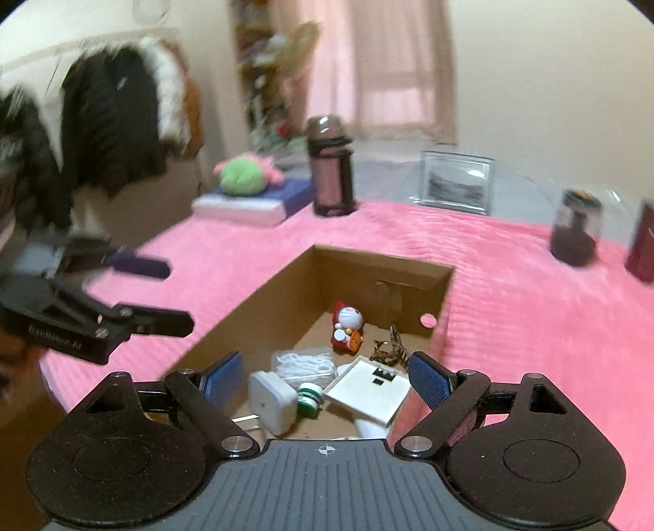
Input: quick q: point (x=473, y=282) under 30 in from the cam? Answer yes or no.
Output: yes
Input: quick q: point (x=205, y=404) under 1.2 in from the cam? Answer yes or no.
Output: no
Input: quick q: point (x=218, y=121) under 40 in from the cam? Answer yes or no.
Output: no
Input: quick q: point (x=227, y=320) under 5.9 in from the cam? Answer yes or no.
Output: no
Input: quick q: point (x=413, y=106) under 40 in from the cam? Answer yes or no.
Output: no
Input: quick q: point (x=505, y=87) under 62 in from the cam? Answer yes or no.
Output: yes
